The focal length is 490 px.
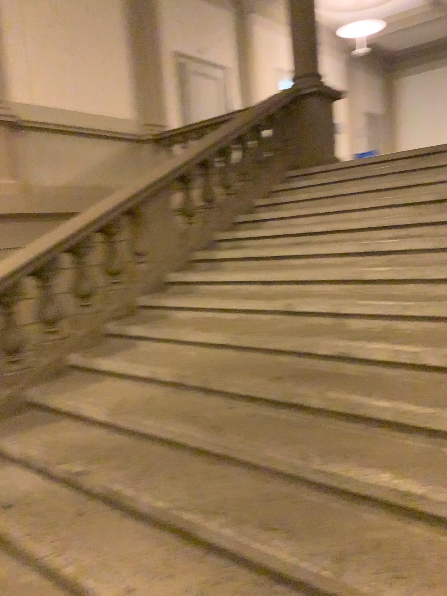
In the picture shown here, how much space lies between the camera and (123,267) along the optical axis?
3.97 m

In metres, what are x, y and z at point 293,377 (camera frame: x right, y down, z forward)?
(0.35, 0.43, 2.47)

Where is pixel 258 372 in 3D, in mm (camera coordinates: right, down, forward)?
(189, 427, 2602)

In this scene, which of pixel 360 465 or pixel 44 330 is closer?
pixel 360 465

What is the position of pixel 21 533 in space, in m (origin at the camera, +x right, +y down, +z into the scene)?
(-0.86, 1.03, 2.10)

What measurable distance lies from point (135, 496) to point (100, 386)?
104 centimetres

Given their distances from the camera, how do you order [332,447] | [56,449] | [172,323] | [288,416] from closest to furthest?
[332,447] → [288,416] → [56,449] → [172,323]

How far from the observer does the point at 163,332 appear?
3.29m

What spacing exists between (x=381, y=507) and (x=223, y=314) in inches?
68.8

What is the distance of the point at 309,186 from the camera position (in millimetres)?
4766

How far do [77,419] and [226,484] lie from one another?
1104mm

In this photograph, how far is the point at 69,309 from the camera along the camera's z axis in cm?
363

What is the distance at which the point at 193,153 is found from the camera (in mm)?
4590

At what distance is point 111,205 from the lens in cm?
379

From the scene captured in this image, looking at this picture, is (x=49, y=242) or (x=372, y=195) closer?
(x=49, y=242)

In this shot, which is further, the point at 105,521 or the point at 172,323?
the point at 172,323

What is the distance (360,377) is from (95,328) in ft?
6.82

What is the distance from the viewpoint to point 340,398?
7.18ft

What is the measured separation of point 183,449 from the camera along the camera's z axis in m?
2.29

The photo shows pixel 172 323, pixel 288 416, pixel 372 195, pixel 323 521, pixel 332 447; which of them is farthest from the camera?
pixel 372 195

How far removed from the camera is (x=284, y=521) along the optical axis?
1.77m

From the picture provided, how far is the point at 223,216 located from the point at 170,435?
2.81 meters

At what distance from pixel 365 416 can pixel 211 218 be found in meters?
3.02
